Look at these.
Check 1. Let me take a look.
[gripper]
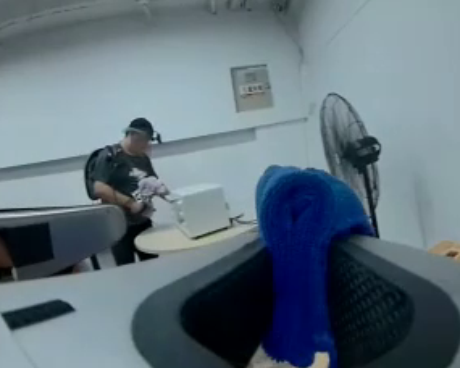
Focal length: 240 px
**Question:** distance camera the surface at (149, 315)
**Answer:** roughly 63 mm

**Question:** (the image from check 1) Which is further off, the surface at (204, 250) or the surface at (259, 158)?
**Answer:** the surface at (259, 158)

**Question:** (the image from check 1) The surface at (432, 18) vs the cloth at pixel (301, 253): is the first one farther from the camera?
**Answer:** yep

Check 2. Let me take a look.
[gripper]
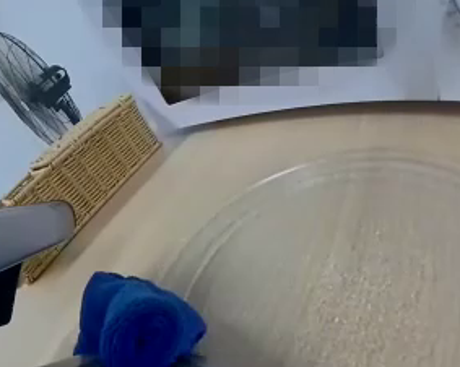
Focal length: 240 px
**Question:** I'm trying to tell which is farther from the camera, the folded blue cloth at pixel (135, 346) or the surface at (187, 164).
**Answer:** the surface at (187, 164)

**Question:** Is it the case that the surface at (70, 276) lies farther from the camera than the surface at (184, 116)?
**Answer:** nope

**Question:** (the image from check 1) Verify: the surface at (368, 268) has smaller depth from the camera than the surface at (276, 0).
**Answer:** yep

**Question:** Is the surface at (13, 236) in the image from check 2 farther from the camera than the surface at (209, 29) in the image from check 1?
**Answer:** nope

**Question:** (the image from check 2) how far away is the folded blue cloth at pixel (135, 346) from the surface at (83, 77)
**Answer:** roughly 1902 mm

